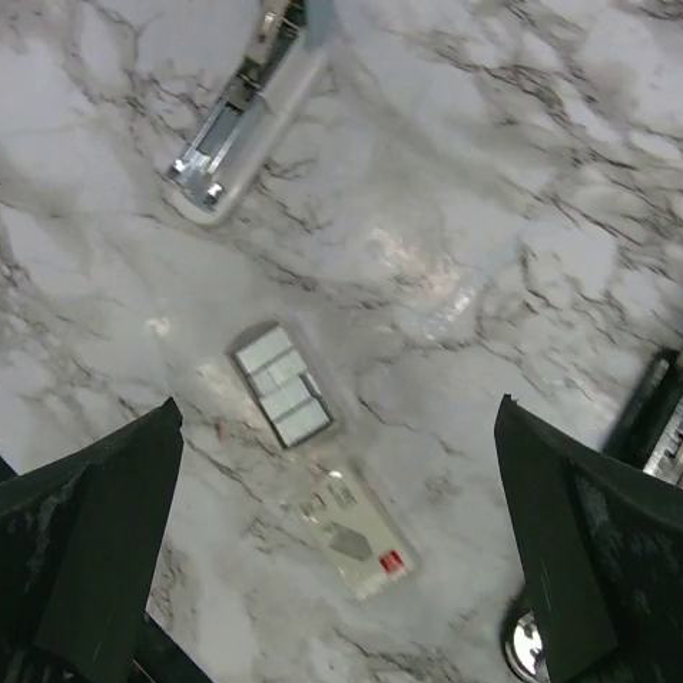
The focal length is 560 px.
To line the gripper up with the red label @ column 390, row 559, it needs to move 1.9cm right.
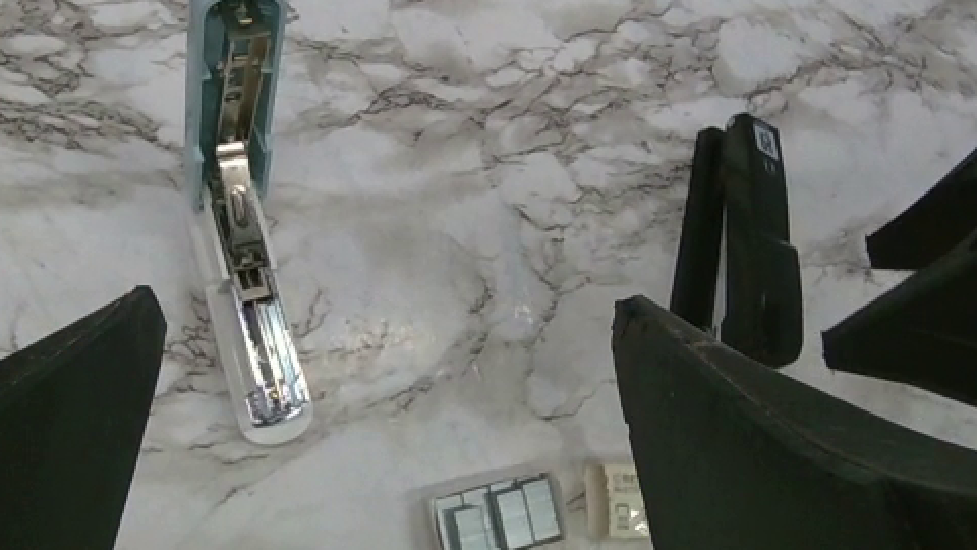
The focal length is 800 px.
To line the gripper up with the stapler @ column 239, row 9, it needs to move 4.8cm left.
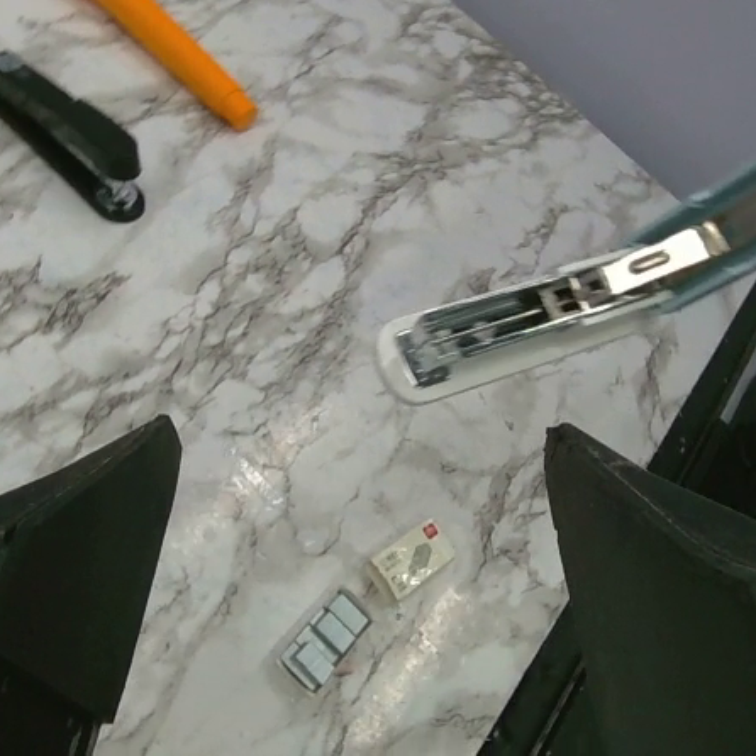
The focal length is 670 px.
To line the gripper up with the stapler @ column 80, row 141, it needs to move 19.9cm left.
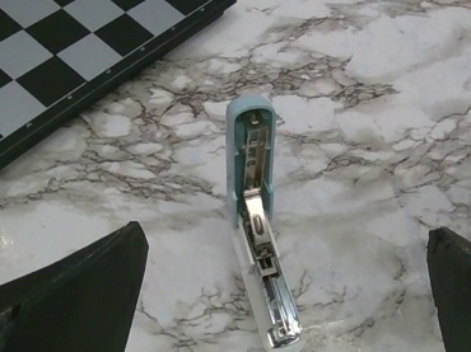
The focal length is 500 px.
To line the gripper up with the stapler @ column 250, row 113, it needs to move 2.7cm left.
